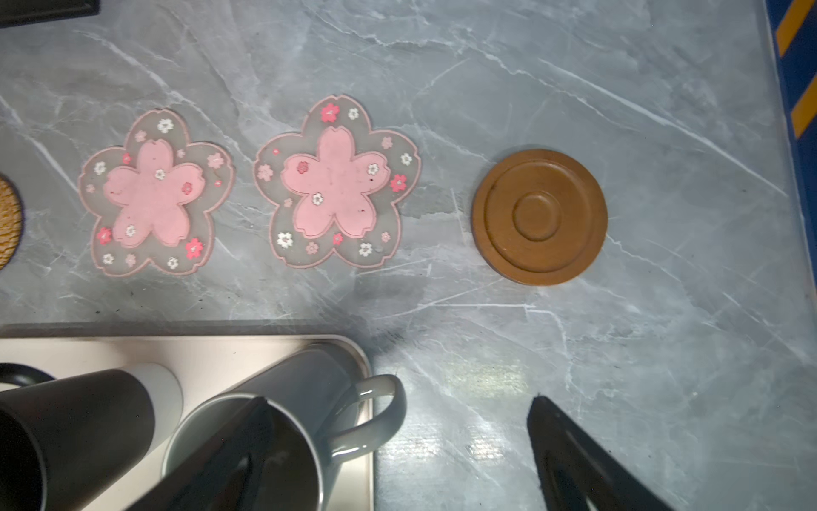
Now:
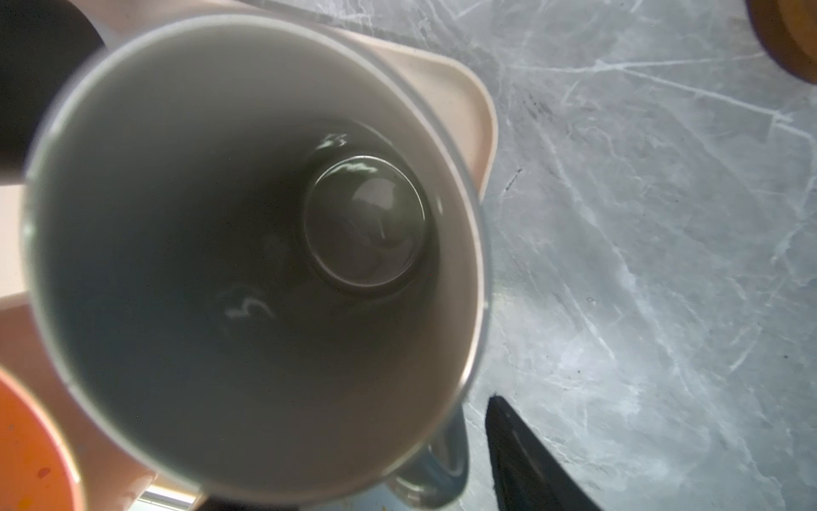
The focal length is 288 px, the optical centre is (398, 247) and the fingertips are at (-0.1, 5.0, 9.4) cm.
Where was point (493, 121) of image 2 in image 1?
[364, 359]
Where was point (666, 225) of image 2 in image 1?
[494, 384]
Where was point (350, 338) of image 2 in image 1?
out of view
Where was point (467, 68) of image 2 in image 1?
[343, 336]
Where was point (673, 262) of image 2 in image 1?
[509, 406]
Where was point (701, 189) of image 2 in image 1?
[504, 357]
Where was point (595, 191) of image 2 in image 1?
[444, 375]
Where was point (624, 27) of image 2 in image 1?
[426, 284]
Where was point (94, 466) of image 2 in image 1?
out of view
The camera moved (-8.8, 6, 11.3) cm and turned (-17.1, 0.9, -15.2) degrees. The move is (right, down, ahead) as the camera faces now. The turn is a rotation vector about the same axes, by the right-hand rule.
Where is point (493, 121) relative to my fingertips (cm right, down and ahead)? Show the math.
In image 1: (364, 359)
Lens distortion: small
Corrected for the turn = (364, 359) rotated by (17.1, -0.9, 15.2) degrees = (346, 257)
Disparity in x = 346 - 493 = -147 px
Pixels from centre = 346 - 398 = -52 px
Depth = (focal length * move right - pixels from centre * move ahead) / disparity = (288 * (-8.8) - (-52) * 11.3) / (-147) = (-2534.4 - (-587.6)) / (-147) = -1946.8 / (-147) = 13.2 cm
Right of the camera: about 4.4 cm
Down from the camera: about -5.4 cm
Offset = (right, down, depth) - fingertips = (4.4, -5.4, 13.2) - (-0.1, 5.0, 9.4) = (4.5, -10.4, 3.8) cm
Between the fingers? no
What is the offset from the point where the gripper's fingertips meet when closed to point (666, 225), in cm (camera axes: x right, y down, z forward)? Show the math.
In image 1: (494, 384)
Lens distortion: small
Corrected for the turn = (494, 384) rotated by (17.1, -0.9, 15.2) degrees = (455, 307)
Disparity in x = 455 - 666 = -211 px
Pixels from centre = 455 - 398 = 57 px
Depth = (focal length * move right - pixels from centre * move ahead) / disparity = (288 * (-8.8) - 57 * 11.3) / (-211) = (-2534.4 - 644.1) / (-211) = -3178.5 / (-211) = 15.1 cm
Right of the camera = (x - centre x) * depth / focal length = (666 - 398) * 15.1 / 288 = 14.1 cm
Down from the camera = (y - centre y) * depth / focal length = (225 - 247) * 15.1 / 288 = -1.2 cm
Offset = (right, down, depth) - fingertips = (14.1, -1.2, 15.1) - (-0.1, 5.0, 9.4) = (14.2, -6.2, 5.7) cm
Between the fingers? no
